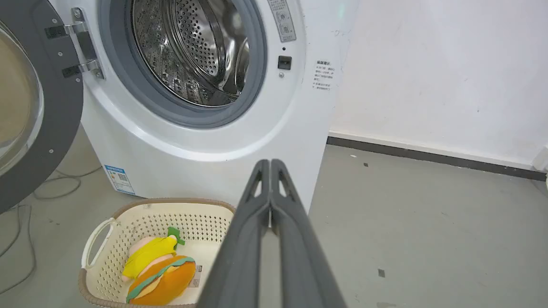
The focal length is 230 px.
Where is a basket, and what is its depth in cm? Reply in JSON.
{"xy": [200, 217], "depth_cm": 58.8}
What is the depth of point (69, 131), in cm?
47.1
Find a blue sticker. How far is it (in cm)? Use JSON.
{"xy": [117, 174], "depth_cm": 68.0}
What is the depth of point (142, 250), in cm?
52.7
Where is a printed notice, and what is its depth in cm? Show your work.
Location: (325, 70)
Edges: (321, 89), (326, 60)
Size in the image = sqrt((326 - 321)^2 + (89 - 60)^2) = 29 px
True size: about 4.6 cm
Distance = focal length * true size / size in the image = 230 * 4.6 / 29 = 36.5 cm
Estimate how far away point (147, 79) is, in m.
0.54
